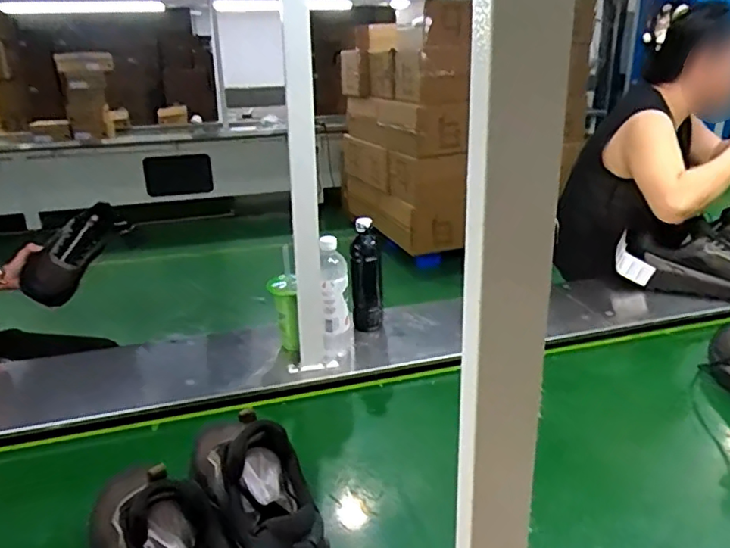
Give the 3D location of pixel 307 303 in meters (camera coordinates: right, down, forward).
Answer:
(-0.100, 0.052, 1.003)

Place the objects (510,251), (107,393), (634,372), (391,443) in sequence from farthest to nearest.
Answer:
(107,393), (634,372), (391,443), (510,251)

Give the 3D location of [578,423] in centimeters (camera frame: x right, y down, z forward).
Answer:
(34.4, 24.1, 92.6)

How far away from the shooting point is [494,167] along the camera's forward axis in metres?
0.265

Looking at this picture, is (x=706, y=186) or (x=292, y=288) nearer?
(x=292, y=288)

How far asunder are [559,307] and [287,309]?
0.655m

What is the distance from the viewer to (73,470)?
36.54 inches

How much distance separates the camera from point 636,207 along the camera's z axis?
1317 millimetres

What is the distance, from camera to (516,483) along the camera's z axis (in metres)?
0.334

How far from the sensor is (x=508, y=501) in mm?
335

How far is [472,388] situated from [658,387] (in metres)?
0.806

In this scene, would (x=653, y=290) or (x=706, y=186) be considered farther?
(x=653, y=290)

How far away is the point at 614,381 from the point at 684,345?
0.646 feet

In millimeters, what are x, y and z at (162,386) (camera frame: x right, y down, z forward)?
(-417, 231, 1181)

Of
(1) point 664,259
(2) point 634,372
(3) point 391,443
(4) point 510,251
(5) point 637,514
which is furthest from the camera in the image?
(1) point 664,259

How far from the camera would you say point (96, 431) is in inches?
36.25

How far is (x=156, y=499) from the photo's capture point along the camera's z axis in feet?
1.864

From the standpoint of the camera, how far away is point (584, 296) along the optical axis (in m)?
1.391

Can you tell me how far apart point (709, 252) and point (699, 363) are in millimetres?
330

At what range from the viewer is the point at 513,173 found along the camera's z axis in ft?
0.881

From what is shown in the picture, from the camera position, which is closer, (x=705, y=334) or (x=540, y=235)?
(x=540, y=235)

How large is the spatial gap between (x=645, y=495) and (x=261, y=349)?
2.425 ft

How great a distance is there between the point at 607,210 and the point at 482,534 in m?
1.216
